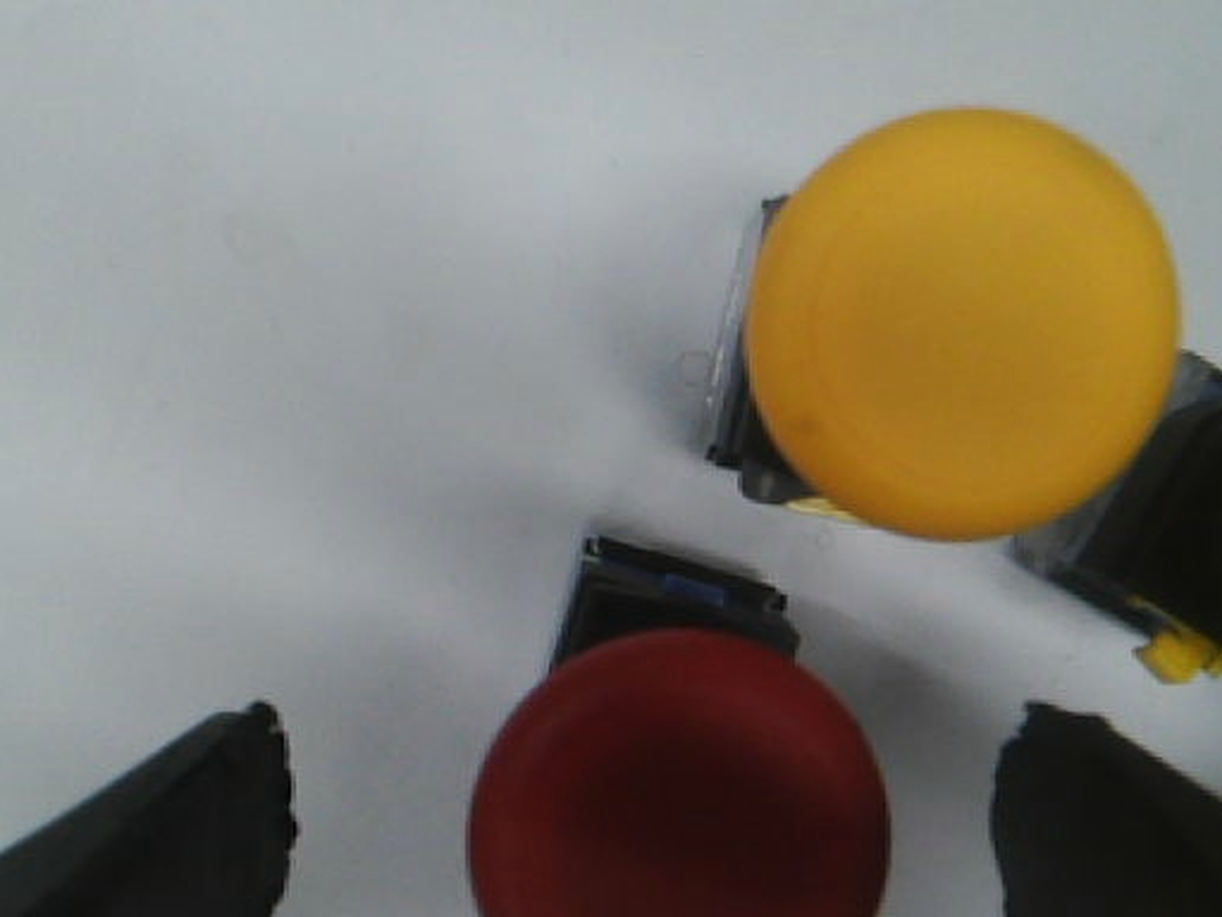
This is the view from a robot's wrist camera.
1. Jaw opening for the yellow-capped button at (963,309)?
0.038 m
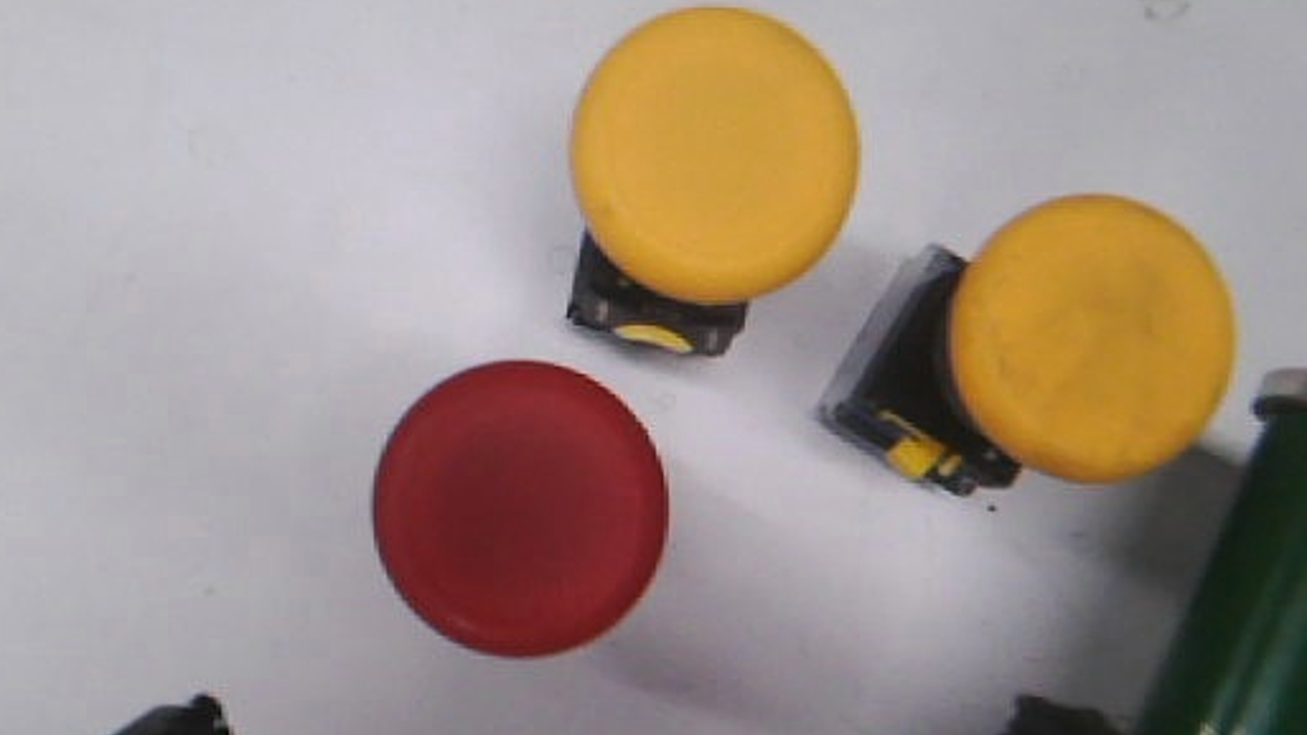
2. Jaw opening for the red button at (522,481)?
0.038 m
